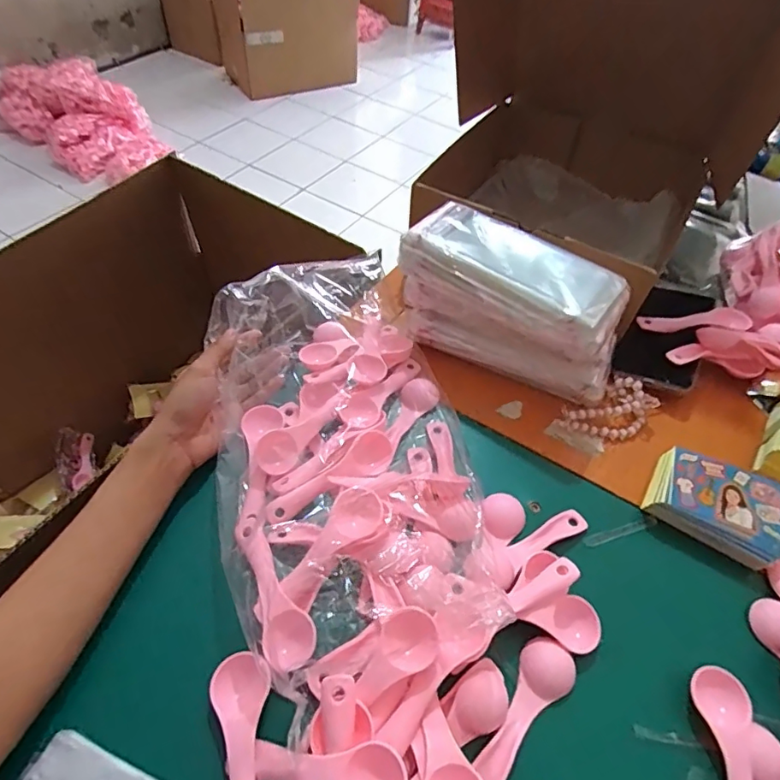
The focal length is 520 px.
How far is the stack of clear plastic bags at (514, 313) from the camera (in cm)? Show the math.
Edges: (398, 256), (615, 340)
True size ≈ 22.4 cm
Size in the image = √((615 - 398)² + (340 - 256)²) = 233 px
Depth = focal length · true size / size in the image = 520 · 22.4 / 233 = 50.0 cm
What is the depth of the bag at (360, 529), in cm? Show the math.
Edges: (238, 281), (358, 675)
True size ≈ 33.4 cm
Size in the image = √((358 - 238)² + (675 - 281)²) = 412 px
Depth = focal length · true size / size in the image = 520 · 33.4 / 412 = 42.2 cm
